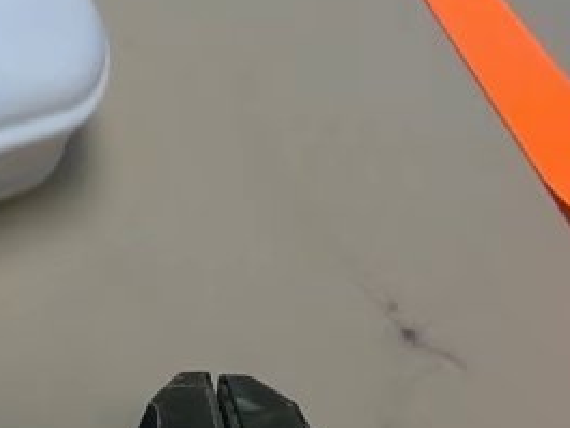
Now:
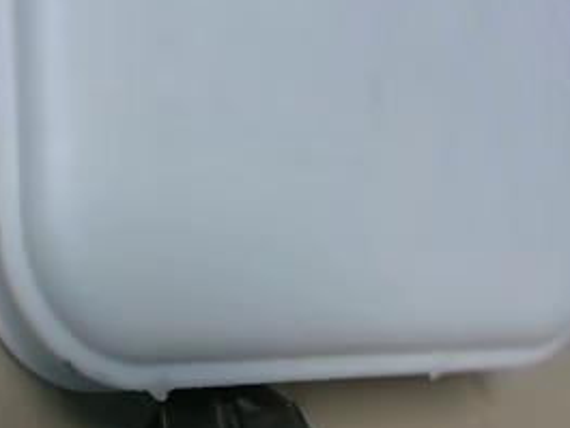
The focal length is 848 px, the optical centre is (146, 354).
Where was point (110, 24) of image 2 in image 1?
out of view
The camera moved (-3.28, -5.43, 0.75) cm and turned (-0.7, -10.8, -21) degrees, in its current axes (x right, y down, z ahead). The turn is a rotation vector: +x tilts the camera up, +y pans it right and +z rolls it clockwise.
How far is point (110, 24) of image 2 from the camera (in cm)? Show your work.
Same point in image 1: out of view, so can't triangulate
Estimated depth ≈ 10.1 cm
